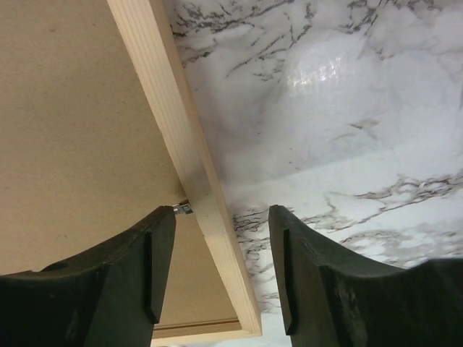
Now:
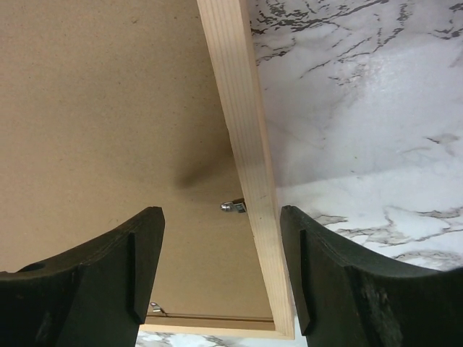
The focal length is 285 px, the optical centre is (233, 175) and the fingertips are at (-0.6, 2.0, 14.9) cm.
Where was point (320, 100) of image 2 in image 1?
[248, 96]
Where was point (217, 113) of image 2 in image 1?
[150, 117]
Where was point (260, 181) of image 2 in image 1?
[200, 180]
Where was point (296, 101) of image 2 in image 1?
[226, 99]
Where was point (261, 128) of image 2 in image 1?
[195, 128]
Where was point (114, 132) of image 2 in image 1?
[49, 144]
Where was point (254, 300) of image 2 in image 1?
[217, 302]
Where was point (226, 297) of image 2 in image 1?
[188, 303]
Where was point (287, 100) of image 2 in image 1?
[218, 99]
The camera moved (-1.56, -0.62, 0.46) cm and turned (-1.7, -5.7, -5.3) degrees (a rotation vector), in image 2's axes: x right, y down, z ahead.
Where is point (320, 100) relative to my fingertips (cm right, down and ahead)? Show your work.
Match in image 1: (248, 96)
Lens distortion: small
Without the rotation = (248, 96) rotated by (1.7, 5.7, 5.3) degrees = (285, 89)
Parallax in x = 285 - 320 = -35 px
Pixels from centre = 285 - 233 = 52 px
Depth = (focal length × move right - pixels from centre × move ahead) / parallax = (285 × (-1.56) - 52 × 0.46) / (-35) = (-444.6 - 23.92) / (-35) = -468.52 / (-35) = 13.4 cm
Right of the camera = (x - centre x) × depth / focal length = (320 - 233) × 13.4 / 285 = 4.1 cm
Down from the camera = (y - centre y) × depth / focal length = (100 - 175) × 13.4 / 285 = -3.5 cm
From the fingertips = (right, down, depth) - fingertips = (4.1, -3.5, 13.4) - (-0.6, 2.0, 14.9) = (4.7, -5.5, -1.5) cm
Between the fingers? no
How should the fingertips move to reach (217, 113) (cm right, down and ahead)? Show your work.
Match in image 1: (150, 117)
Lens distortion: small
Without the rotation = (150, 117) rotated by (1.7, 5.7, 5.3) degrees = (185, 104)
Parallax in x = 185 - 217 = -32 px
Pixels from centre = 185 - 233 = -48 px
Depth = (focal length × move right - pixels from centre × move ahead) / parallax = (285 × (-1.56) - (-48) × 0.46) / (-32) = (-444.6 - (-22.08)) / (-32) = -422.52 / (-32) = 13.2 cm
Right of the camera = (x - centre x) × depth / focal length = (217 - 233) × 13.2 / 285 = -0.7 cm
Down from the camera = (y - centre y) × depth / focal length = (113 - 175) × 13.2 / 285 = -2.9 cm
From the fingertips = (right, down, depth) - fingertips = (-0.7, -2.9, 13.2) - (-0.6, 2.0, 14.9) = (-0.1, -4.9, -1.7) cm
Between the fingers? no
